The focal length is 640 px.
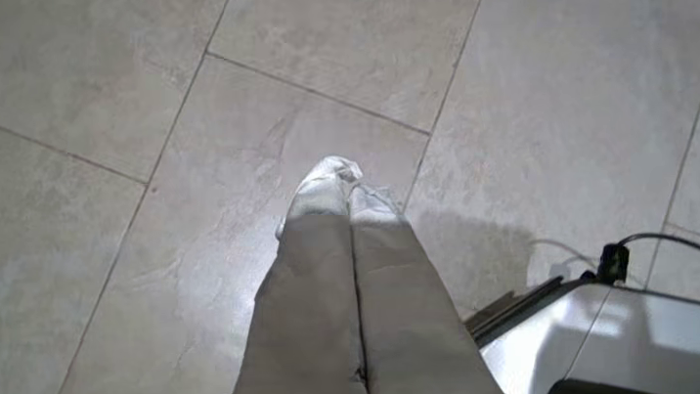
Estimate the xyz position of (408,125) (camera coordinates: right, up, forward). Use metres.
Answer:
(0.077, 0.100, 0.912)

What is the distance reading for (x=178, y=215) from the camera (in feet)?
2.83

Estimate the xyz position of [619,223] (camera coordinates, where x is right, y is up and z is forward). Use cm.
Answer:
(36.5, -3.8, 90.5)

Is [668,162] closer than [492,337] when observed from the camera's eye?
No

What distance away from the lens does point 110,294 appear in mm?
835

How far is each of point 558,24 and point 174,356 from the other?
71.9 cm

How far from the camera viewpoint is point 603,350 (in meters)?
0.61

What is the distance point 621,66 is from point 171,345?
74.4 centimetres

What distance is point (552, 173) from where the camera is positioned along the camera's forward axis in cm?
91.3

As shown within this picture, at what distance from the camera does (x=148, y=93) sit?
2.932ft

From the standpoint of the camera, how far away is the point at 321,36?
930 millimetres

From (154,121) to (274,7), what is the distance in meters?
0.24

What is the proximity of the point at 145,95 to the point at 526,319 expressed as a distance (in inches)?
23.64

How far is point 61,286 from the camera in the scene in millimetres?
832

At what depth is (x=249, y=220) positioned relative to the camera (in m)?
0.87

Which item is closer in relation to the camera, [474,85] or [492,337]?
[492,337]

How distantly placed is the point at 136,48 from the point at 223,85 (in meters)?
0.14

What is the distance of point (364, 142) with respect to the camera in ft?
2.96

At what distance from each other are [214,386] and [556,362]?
443 mm

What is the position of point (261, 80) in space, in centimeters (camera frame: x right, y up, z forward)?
(-13.1, 16.6, 91.0)

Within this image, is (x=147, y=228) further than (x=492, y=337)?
Yes
